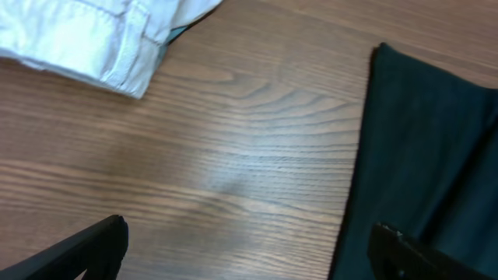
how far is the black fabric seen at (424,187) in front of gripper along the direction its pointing 0.167 metres.
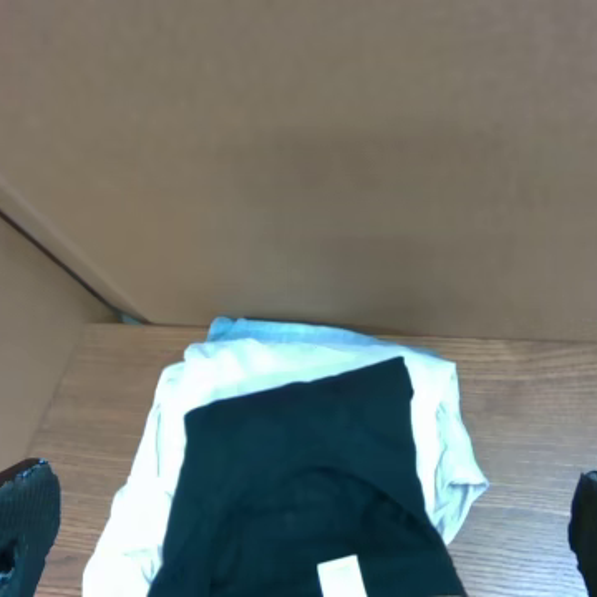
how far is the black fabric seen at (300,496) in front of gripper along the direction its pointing 0.206 metres.
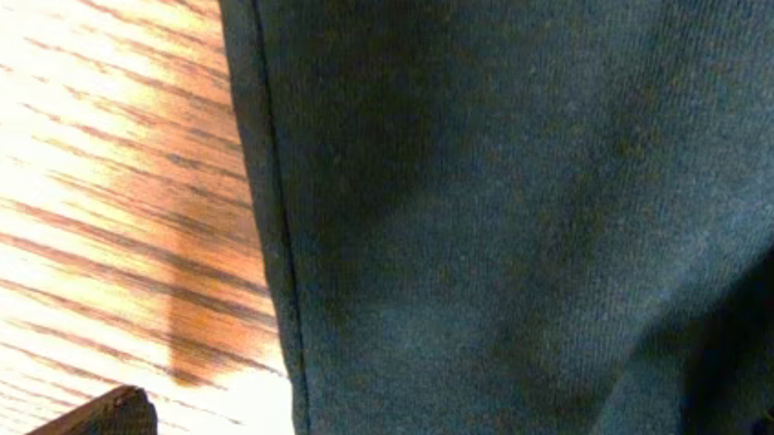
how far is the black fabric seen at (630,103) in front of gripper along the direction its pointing 0.011 metres.
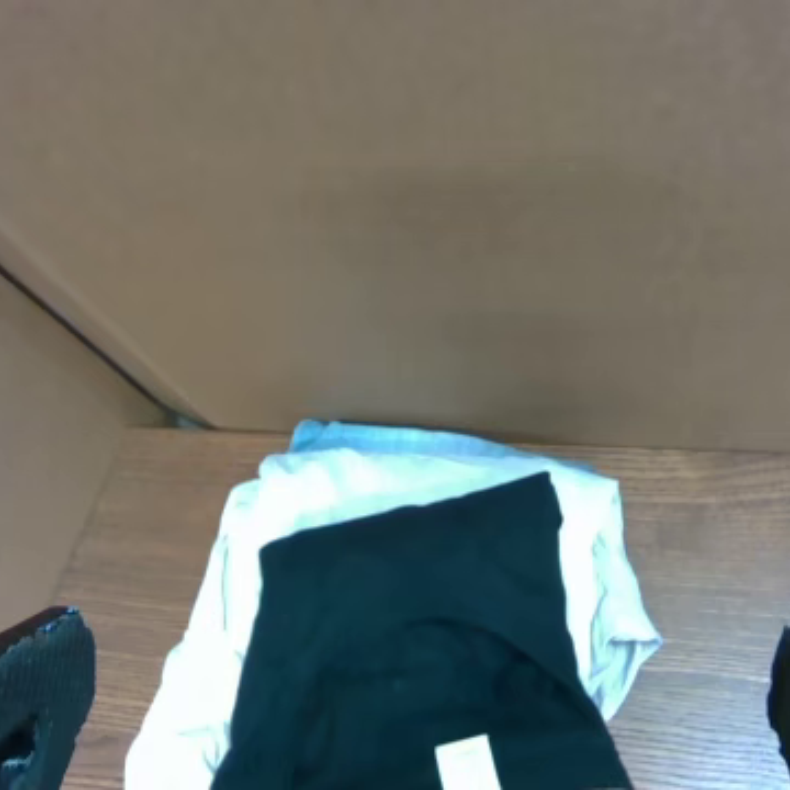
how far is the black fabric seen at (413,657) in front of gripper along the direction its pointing 0.206 metres.
